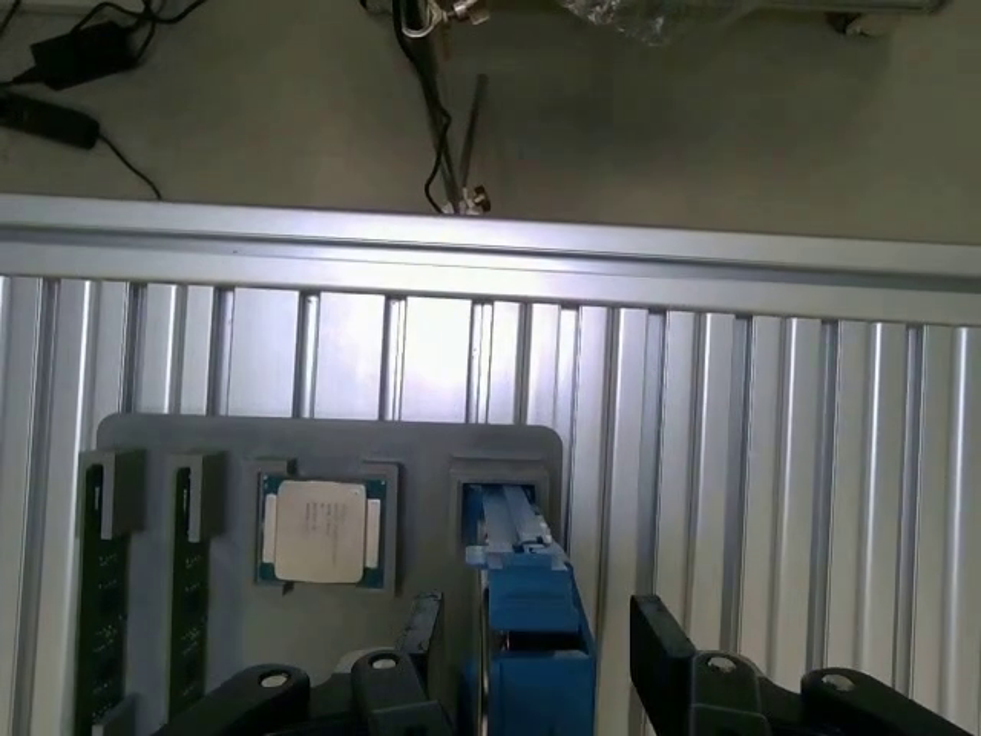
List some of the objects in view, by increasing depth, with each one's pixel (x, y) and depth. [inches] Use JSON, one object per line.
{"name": "blue plastic part", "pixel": [543, 683], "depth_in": 4.4}
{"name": "green RAM module", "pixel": [103, 589], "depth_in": 9.7}
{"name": "computer processor chip", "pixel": [310, 531], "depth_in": 9.8}
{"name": "green RAM module", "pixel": [189, 617], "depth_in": 9.8}
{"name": "gray plastic tray", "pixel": [307, 627], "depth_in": 10.3}
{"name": "black power adapter", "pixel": [75, 57], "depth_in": 43.3}

